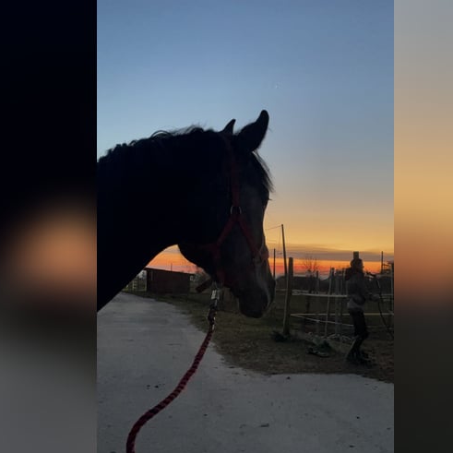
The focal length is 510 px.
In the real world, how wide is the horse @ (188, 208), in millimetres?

580

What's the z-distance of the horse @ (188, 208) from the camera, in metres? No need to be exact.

1.77

